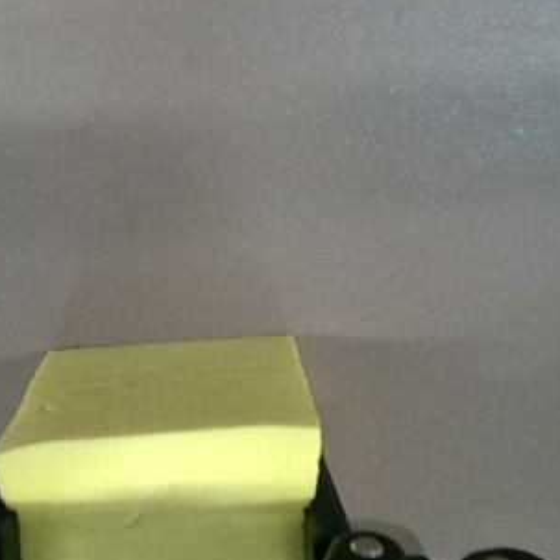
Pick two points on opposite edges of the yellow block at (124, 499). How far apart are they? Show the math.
Real size ≈ 5.5 cm
Edge pixels: (4, 499), (309, 499)
Apparent size = 309 - 4 = 305 px
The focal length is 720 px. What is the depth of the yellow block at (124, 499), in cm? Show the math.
Distance from the camera = focal length · real size / apparent size = 720 · 5.5 / 305 = 13.0 cm
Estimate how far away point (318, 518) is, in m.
0.125
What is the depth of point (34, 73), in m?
0.172
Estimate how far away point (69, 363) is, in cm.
17.1
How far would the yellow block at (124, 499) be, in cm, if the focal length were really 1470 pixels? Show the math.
Distance from the camera = focal length · real size / apparent size = 1470 · 5.5 / 305 = 26.5 cm
